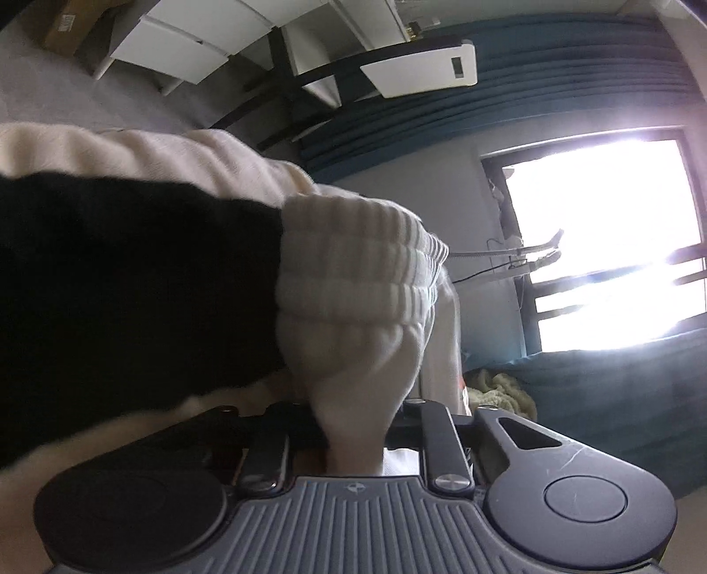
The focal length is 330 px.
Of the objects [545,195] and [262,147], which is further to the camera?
[545,195]

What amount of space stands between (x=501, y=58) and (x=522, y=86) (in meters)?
0.197

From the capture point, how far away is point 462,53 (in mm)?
728

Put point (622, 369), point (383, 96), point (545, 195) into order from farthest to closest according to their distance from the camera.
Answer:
point (545, 195) → point (622, 369) → point (383, 96)

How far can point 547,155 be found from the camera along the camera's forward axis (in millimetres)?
1375

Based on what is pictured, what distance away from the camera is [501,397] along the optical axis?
4.298ft

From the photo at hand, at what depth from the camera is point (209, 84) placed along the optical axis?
99.5 centimetres

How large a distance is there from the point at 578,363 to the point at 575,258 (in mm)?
562

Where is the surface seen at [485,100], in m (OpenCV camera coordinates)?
(0.609, -0.985, 1.246)

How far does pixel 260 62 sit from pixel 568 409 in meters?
2.309

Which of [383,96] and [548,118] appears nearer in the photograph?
[383,96]

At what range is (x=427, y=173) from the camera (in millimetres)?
1523

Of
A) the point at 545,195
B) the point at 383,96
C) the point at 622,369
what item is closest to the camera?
the point at 383,96

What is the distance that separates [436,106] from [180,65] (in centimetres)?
113.3

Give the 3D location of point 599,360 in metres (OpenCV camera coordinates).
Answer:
(1.164, 0.253, 1.256)

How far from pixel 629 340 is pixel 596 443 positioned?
591 mm

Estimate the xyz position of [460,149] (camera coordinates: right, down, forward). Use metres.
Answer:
(0.511, -0.784, 1.446)

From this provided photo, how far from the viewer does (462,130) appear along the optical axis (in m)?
1.349

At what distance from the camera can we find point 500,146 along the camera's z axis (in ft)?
4.506

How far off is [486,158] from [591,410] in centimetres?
139.4

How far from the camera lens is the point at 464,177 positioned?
4.817ft

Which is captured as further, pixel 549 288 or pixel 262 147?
pixel 549 288

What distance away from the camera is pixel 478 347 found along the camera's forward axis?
1552 millimetres
